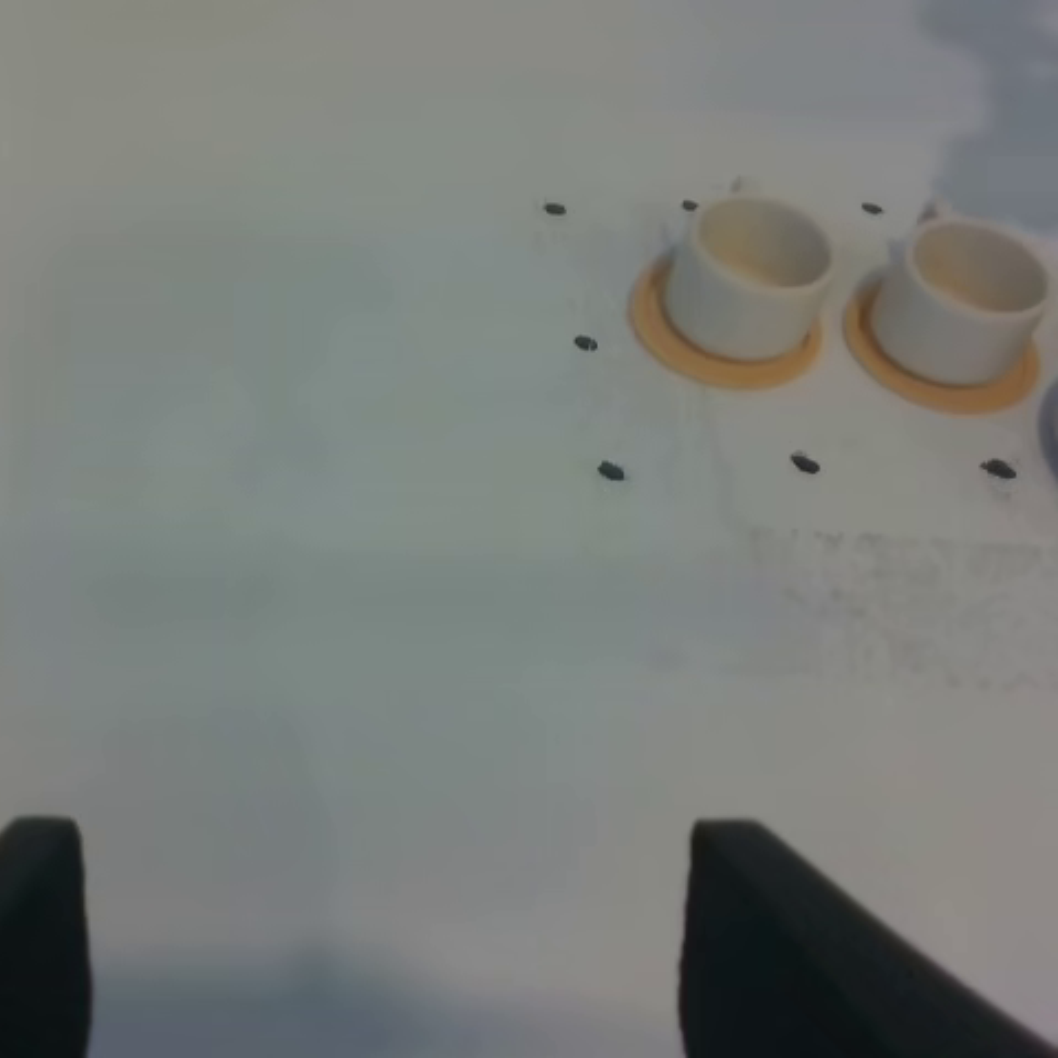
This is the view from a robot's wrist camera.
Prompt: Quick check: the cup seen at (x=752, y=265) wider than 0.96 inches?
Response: Yep

